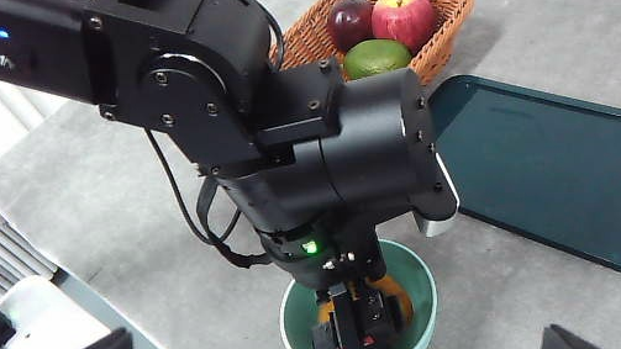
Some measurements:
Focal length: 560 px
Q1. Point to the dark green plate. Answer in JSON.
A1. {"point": [563, 180]}

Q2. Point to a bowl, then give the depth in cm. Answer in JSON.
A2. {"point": [424, 285], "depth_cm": 42}

